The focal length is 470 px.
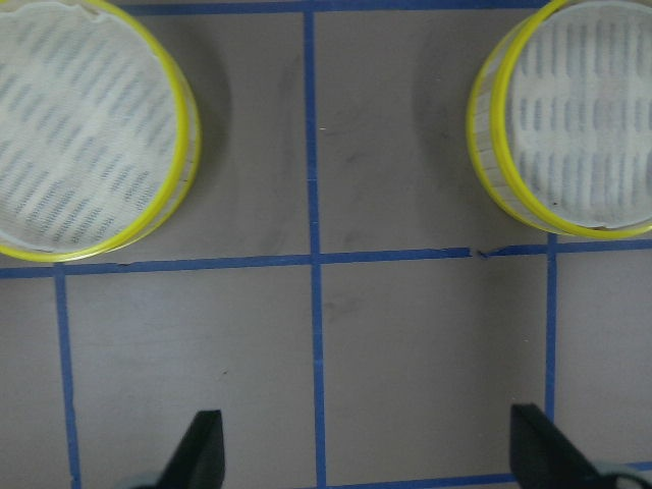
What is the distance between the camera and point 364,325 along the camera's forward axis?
0.466 meters

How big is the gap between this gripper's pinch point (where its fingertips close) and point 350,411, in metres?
0.332

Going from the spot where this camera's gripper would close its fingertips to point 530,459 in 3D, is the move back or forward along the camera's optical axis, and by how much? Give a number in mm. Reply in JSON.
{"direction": "back", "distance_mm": 28}

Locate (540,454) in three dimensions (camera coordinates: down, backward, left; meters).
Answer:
(0.057, -0.125, -0.055)

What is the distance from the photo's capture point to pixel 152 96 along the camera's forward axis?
1.332ft

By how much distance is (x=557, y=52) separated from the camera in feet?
1.422

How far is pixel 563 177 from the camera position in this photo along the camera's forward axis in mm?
442

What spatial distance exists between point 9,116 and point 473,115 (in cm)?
41.0

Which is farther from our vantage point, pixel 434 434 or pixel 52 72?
pixel 434 434

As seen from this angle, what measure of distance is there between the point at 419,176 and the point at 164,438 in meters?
0.360

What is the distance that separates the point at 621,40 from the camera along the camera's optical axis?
1.435 ft

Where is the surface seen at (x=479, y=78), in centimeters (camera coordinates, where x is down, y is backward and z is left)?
(-15.1, -43.8, -13.7)

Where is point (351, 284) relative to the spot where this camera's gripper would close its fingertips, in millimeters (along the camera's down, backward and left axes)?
(-17, -303, -9)

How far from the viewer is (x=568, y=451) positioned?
11.5 centimetres

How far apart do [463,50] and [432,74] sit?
38 mm

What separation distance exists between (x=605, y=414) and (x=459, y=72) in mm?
380

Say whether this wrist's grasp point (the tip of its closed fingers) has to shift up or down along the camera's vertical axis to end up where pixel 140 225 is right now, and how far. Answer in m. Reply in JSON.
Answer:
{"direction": "up", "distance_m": 0.073}

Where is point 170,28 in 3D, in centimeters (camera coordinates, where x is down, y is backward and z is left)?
(-19.6, -43.2, 14.9)

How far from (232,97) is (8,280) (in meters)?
0.274

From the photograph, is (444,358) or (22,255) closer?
(22,255)

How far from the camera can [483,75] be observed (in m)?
0.430

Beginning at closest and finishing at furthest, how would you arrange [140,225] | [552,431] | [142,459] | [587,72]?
[552,431] < [140,225] < [587,72] < [142,459]

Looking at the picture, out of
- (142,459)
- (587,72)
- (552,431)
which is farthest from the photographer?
(142,459)

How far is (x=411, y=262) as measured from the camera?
46.4 cm

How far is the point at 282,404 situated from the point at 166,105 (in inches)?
11.90

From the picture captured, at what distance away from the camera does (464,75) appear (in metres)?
0.453

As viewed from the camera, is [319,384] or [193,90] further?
[319,384]
